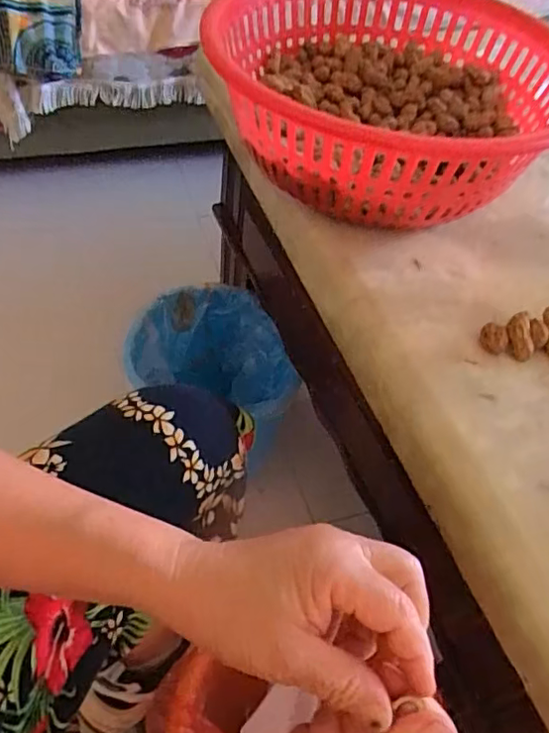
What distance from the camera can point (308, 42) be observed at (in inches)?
25.37

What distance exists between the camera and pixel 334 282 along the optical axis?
513 mm

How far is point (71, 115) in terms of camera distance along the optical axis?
1184mm

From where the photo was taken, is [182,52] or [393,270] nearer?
[393,270]

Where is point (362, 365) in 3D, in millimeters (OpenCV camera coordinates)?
(71, -1, 476)

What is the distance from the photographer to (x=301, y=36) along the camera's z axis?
2.153ft

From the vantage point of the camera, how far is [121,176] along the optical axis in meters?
1.43

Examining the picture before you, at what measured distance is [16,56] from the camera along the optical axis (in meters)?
1.05

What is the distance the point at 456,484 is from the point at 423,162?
9.40 inches

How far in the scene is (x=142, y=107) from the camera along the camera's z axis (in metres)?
1.24

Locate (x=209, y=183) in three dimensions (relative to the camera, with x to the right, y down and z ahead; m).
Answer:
(-0.163, -0.455, 1.477)

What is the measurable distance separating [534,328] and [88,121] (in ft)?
3.48

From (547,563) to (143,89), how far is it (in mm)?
1169

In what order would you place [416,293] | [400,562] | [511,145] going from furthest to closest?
[416,293], [511,145], [400,562]

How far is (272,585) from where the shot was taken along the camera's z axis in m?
0.24

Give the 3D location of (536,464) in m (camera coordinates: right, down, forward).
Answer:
(0.176, 0.066, 0.393)

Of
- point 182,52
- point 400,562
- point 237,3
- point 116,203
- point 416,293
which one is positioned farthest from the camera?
point 116,203

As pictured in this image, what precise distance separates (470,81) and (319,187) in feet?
0.85

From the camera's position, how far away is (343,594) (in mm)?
242

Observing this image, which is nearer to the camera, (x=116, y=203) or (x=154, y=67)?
(x=154, y=67)

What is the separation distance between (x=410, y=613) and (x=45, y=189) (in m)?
1.44

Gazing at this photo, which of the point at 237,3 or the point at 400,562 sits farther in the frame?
the point at 237,3

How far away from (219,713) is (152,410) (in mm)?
368
